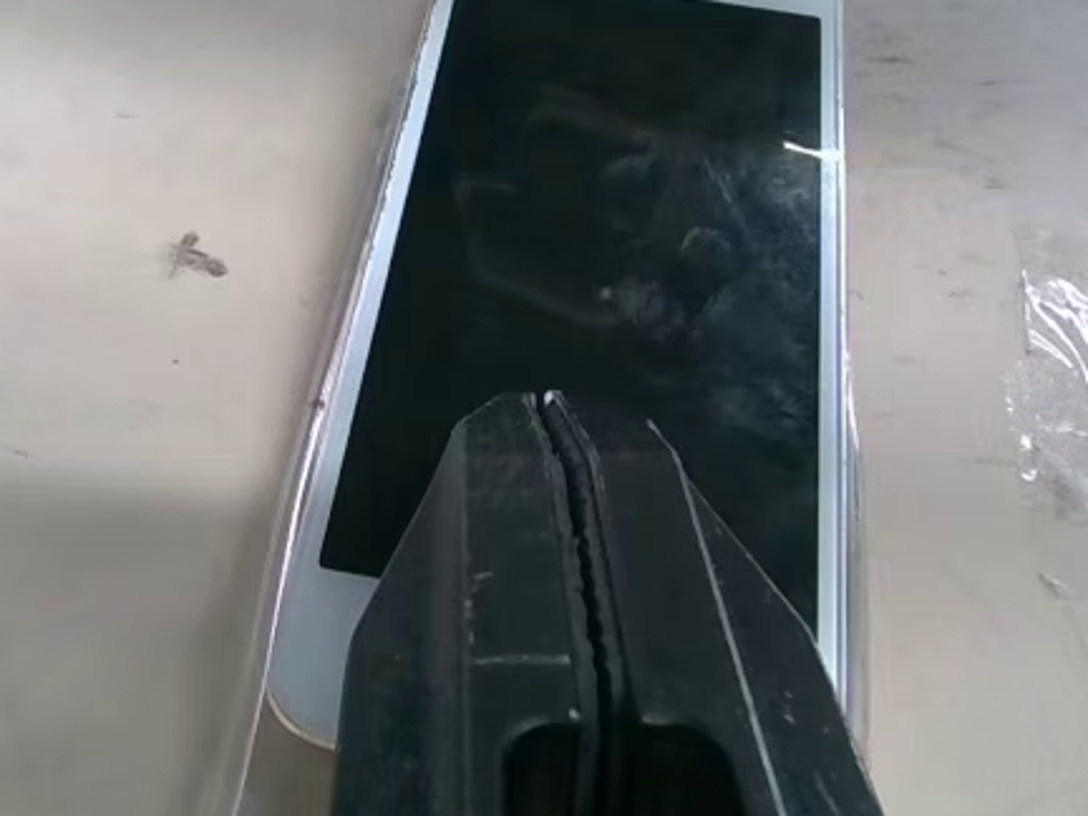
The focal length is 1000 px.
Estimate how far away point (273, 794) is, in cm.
9.0
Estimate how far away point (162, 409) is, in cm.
11.2
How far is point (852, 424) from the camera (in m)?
0.114
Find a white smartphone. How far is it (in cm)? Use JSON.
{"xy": [610, 215], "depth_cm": 11.9}
